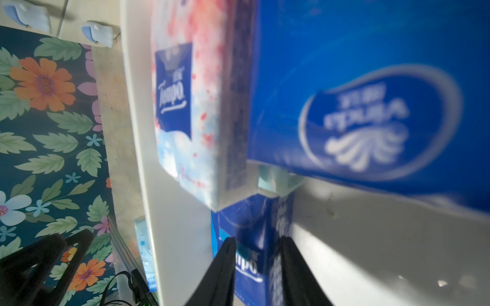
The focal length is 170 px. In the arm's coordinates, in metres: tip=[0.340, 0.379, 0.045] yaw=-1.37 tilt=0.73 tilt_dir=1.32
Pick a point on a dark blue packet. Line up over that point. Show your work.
Dark blue packet: at (249, 217)
Going straight down, the gripper lands at: (251, 248)
Offset right in the image ≈ 0.003 m
Offset up in the image ≈ 0.021 m
Image right, in the arm's axes = (cos(yaw), sin(yaw)) = (cos(-1.37), sin(-1.37)) = (0.199, -0.980)
Image up, in the arm's axes = (-sin(yaw), cos(yaw)) = (0.980, 0.199)
Move = offset right · image right + offset up · image up = 0.003 · (0.199, -0.980) + 0.021 · (0.980, 0.199) = (0.021, 0.001) m
Target = tip + move = (0.340, 0.379) + (0.021, 0.001) = (0.361, 0.380) m
Length of the move = √(0.021² + 0.001²) = 0.021 m
Lined up before the move (within 0.02 m)? 0.021 ≥ 0.02, so no
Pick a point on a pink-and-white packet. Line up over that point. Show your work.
Pink-and-white packet: at (185, 106)
Going straight down, the gripper lands at: (251, 248)
Offset right in the image ≈ 0.001 m
Offset up in the image ≈ 0.069 m
Image right, in the arm's axes = (cos(yaw), sin(yaw)) = (cos(-1.37), sin(-1.37)) = (0.199, -0.980)
Image up, in the arm's axes = (-sin(yaw), cos(yaw)) = (0.980, 0.199)
Move = offset right · image right + offset up · image up = 0.001 · (0.199, -0.980) + 0.069 · (0.980, 0.199) = (0.068, 0.013) m
Target = tip + move = (0.340, 0.379) + (0.068, 0.013) = (0.408, 0.392) m
Length of the move = √(0.068² + 0.013²) = 0.069 m
Lined up before the move (within 0.02 m)? 0.069 ≥ 0.02, so no
